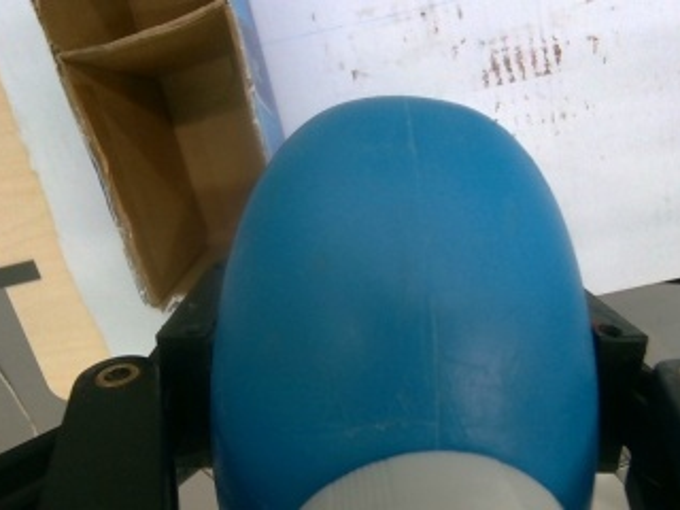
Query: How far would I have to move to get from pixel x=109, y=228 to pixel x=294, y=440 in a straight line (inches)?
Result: 17.6 in
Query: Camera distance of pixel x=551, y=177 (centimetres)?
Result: 44.6 cm
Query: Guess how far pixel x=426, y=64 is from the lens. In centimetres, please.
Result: 41.5 cm
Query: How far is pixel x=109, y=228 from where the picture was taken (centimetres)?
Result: 44.7 cm
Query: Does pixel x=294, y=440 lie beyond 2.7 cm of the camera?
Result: Yes
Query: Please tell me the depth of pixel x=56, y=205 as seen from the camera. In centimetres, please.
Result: 44.0 cm
